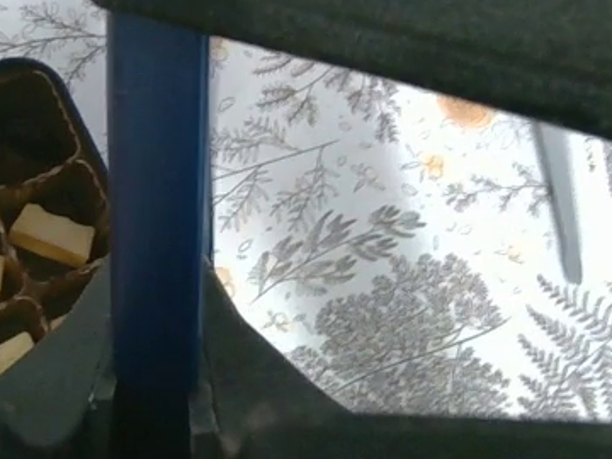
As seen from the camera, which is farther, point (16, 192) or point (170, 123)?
point (16, 192)

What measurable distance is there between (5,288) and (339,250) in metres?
0.171

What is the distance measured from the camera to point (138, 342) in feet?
0.281

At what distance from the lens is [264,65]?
394 mm

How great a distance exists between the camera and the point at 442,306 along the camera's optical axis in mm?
407

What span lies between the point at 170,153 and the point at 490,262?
0.367 metres

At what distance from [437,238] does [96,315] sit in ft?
1.066

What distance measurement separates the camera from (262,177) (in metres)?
0.379

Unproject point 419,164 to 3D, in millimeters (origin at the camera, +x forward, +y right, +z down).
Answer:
(421, 60, -37)

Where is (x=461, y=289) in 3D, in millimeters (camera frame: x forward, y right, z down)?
(414, 80, 31)

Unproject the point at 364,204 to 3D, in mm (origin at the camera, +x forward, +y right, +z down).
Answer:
(401, 29, -14)

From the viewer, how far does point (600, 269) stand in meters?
0.457

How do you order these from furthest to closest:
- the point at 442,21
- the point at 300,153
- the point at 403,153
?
1. the point at 403,153
2. the point at 300,153
3. the point at 442,21

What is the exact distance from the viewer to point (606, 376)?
17.38 inches

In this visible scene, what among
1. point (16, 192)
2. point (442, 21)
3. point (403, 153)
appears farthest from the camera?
point (403, 153)

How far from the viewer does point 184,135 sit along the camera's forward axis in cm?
7.7

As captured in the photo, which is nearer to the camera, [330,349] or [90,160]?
[90,160]

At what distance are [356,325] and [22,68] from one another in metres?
0.207

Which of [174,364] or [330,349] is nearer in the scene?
[174,364]

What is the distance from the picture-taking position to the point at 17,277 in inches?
11.44

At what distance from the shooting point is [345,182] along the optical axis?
0.399m

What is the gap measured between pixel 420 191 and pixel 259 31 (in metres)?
0.367

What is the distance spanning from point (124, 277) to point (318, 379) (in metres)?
0.295
